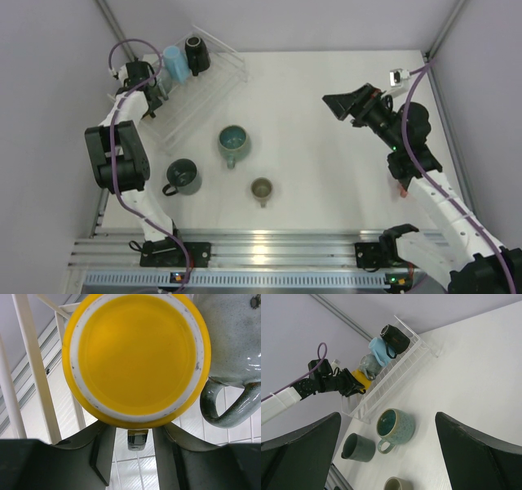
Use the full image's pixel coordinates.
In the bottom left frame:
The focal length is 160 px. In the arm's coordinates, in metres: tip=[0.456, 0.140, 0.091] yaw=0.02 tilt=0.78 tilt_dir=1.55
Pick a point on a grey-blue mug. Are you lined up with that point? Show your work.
Grey-blue mug: pixel (232, 334)
Where the gripper would land if it went straight down: (133, 412)
Gap right in the picture: about 0.053 m
Gap up in the picture: about 0.055 m
Picture right, in the arm's axes = (cos(yaw), sin(yaw)) = (cos(0.02), sin(0.02)) = (1.000, 0.020)
Picture up, in the arm's axes = (-sin(yaw), cos(yaw)) = (-0.020, 1.000)
Move = gap right * picture right + gap up * picture up = 0.053 * (1.000, 0.020) + 0.055 * (-0.020, 1.000) = (0.052, 0.056) m
Target = tip + move = (0.456, 0.140) + (0.052, 0.056) = (0.508, 0.196) m
Length of the move = sqrt(0.052^2 + 0.056^2) = 0.076 m
Lined up (within 0.02 m)? 0.076 >= 0.02, so no
